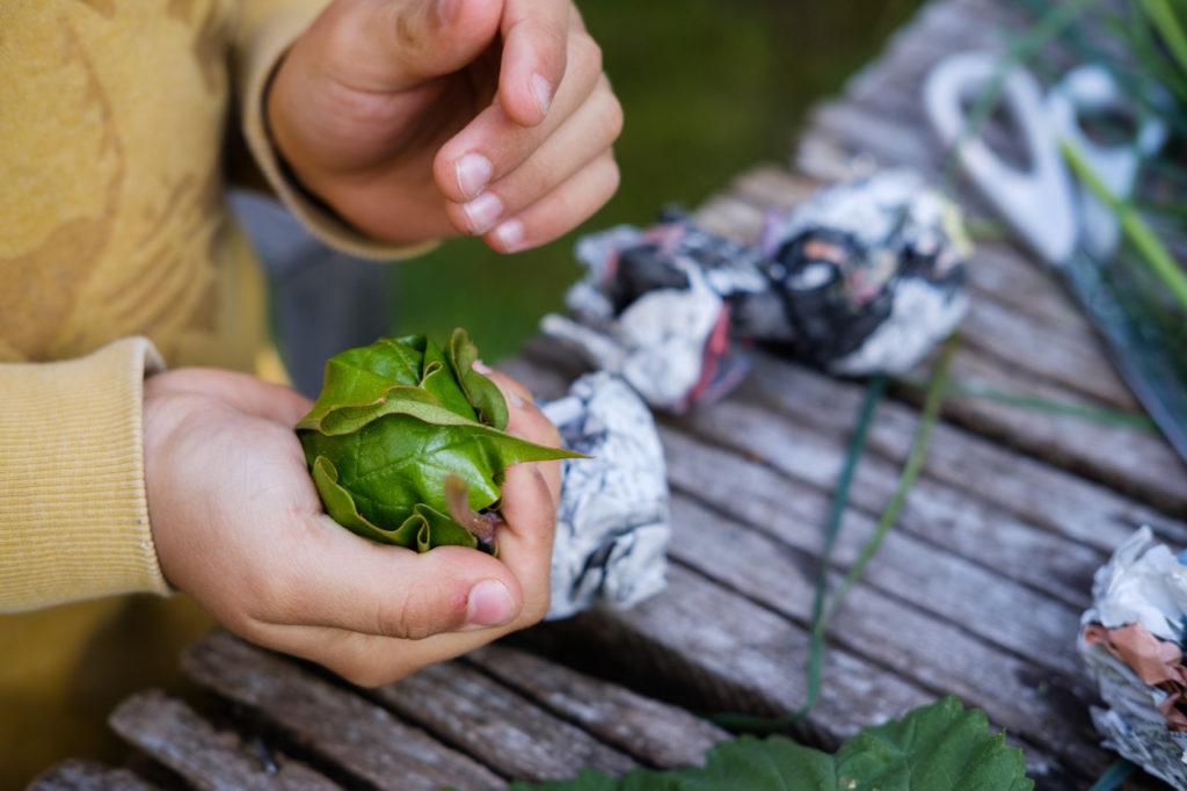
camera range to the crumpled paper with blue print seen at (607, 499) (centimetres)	29.5
